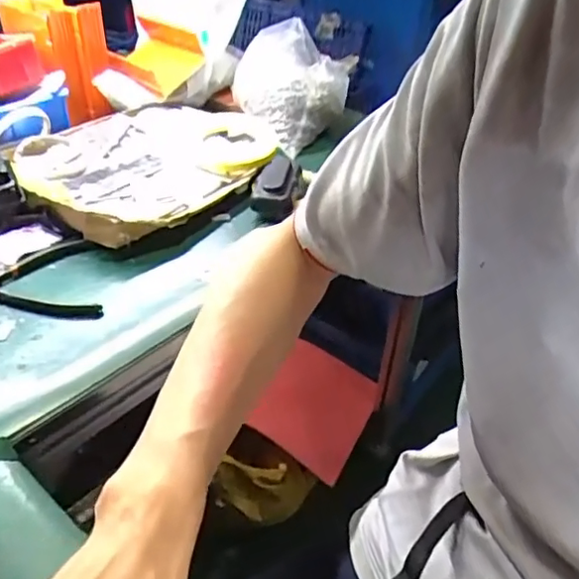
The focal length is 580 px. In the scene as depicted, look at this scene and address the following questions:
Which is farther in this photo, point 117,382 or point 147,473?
point 117,382

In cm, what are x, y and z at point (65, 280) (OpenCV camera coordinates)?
(-22.3, -0.9, 57.5)

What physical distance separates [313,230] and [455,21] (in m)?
0.147

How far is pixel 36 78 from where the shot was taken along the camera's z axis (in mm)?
722

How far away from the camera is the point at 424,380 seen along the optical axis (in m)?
1.280

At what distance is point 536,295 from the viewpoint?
301mm

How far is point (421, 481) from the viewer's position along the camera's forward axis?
0.516 m

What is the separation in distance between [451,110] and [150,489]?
0.237m

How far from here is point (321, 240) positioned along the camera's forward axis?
1.238 feet

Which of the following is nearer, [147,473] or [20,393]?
[147,473]

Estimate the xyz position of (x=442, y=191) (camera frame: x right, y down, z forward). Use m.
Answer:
(0.086, -0.055, 0.324)

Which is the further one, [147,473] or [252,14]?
[252,14]

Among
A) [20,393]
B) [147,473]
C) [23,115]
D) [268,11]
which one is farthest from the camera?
[268,11]

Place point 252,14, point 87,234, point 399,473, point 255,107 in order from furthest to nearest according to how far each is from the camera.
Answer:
point 252,14 → point 255,107 → point 87,234 → point 399,473

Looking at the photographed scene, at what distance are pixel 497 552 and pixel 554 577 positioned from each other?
0.041 metres

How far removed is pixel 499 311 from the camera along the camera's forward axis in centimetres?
32.0

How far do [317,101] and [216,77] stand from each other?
0.172 meters

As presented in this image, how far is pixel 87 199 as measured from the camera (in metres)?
0.641

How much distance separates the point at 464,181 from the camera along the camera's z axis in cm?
29.5

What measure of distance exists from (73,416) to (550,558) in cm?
35.9

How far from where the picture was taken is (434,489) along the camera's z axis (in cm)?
50.1

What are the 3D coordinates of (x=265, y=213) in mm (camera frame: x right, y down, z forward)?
(-28, -87, 665)

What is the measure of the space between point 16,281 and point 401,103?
1.341 feet
